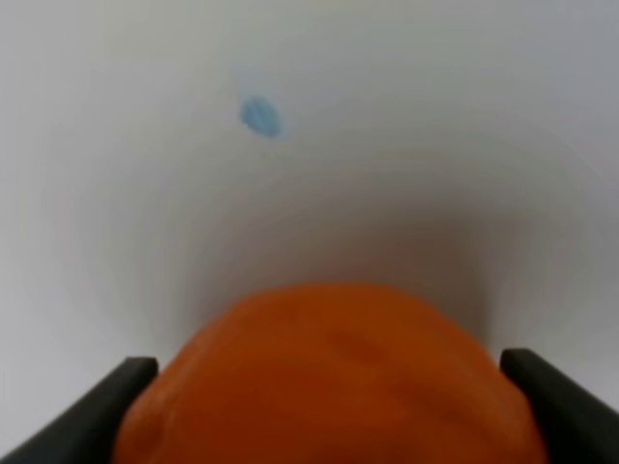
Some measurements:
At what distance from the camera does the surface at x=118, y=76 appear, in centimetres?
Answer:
11.5 centimetres
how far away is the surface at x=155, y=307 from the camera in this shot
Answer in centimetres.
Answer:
13.6 centimetres
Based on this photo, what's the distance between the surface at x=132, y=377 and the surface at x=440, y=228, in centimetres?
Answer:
7.0 centimetres
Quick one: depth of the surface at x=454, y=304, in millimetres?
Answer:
135 millimetres
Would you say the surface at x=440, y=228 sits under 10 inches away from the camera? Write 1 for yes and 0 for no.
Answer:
1
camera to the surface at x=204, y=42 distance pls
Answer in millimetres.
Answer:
112 millimetres
